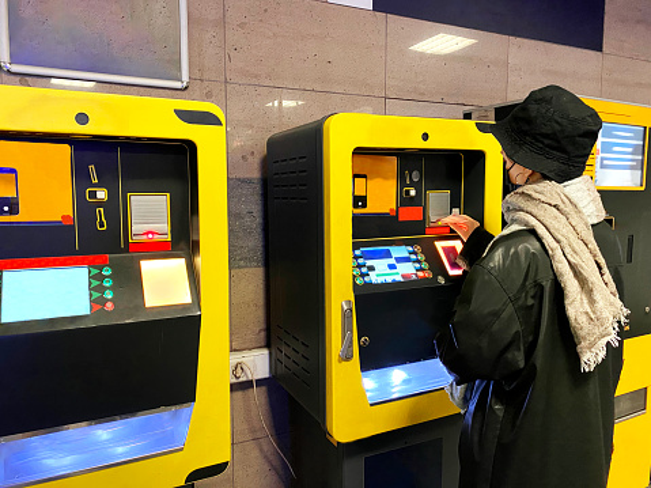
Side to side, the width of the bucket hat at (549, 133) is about 30 cm.
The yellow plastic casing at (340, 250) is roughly 50 cm across.
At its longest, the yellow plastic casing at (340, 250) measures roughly 95 cm.
